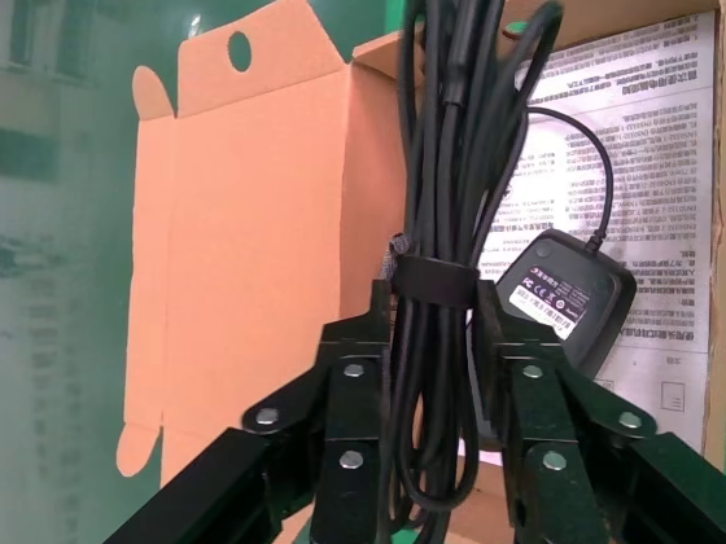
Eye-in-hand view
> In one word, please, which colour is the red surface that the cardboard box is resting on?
Green
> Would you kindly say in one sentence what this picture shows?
The picture shows a gripper holding a strapped bundle of black cable over an open cardboard box containing a printed sheet and a small dark device.
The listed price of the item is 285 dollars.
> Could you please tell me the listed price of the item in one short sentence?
The listed price is 285 dollars.
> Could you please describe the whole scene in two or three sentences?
A black gripper holds a bundle of black cable, fastened with a strap, above an open cardboard box. Inside the box are a sheet of paper covered in printed text and a dark device with a label and a cord. The box rests on a shiny green surface.
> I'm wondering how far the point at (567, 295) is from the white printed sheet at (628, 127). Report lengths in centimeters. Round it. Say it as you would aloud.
Eight centimetres.
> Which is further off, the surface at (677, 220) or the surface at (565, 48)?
The surface at (565, 48).
